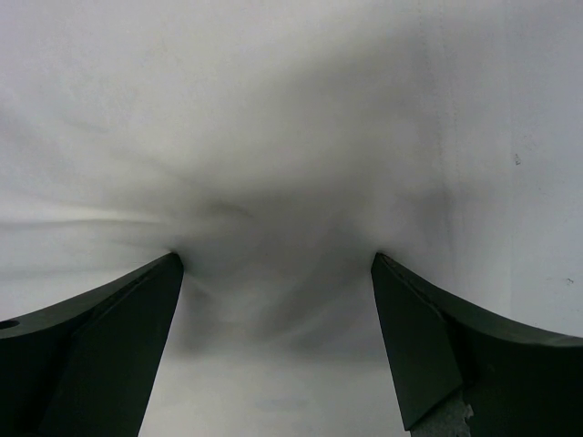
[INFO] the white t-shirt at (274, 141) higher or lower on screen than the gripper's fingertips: higher
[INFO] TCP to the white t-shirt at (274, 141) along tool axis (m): 0.02
